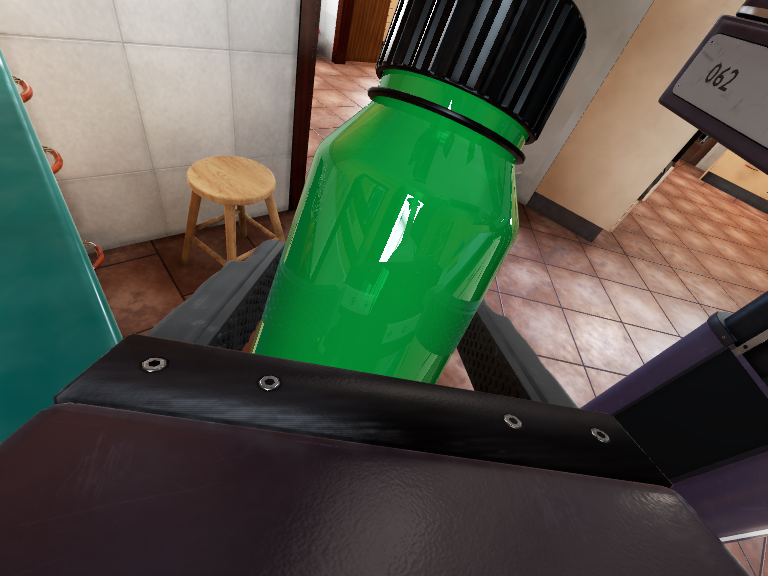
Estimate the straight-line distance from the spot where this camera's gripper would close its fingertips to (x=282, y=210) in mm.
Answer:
1837

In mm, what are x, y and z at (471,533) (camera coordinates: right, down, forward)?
(12, 34, 48)

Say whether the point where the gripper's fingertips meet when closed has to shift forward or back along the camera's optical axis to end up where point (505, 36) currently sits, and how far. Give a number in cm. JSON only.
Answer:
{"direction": "back", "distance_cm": 8.7}

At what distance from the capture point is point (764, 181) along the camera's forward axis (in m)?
4.02

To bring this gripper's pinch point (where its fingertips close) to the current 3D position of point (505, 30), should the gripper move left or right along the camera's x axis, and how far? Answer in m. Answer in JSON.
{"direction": "right", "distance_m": 0.042}

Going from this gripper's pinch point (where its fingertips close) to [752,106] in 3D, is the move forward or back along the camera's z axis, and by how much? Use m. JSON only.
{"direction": "forward", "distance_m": 0.092}

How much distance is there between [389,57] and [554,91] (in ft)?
0.18

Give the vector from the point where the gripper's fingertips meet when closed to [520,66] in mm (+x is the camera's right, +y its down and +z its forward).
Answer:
(48, -62, -84)

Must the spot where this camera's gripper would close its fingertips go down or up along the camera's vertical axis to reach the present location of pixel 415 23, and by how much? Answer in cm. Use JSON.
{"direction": "up", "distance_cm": 7.8}

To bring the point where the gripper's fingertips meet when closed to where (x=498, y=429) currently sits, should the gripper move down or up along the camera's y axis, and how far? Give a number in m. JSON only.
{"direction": "down", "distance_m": 0.032}

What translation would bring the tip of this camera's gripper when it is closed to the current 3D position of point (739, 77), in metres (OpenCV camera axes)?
(0.310, -0.176, 0.108)

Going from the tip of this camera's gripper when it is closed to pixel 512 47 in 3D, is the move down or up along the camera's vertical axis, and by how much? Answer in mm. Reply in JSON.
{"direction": "up", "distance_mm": 65}

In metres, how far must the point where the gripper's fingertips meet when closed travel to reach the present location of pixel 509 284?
1.89

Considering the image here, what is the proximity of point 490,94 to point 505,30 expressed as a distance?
0.053 feet

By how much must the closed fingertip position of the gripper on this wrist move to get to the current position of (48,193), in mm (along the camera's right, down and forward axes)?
(-352, -98, 185)

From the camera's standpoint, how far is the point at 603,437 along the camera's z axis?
7.4 cm

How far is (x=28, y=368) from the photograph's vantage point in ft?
0.82

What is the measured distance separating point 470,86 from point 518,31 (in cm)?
1.8

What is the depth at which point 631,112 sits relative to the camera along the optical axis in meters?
2.06

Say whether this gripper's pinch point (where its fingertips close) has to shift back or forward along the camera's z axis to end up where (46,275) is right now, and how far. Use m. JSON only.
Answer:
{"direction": "forward", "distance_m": 0.118}
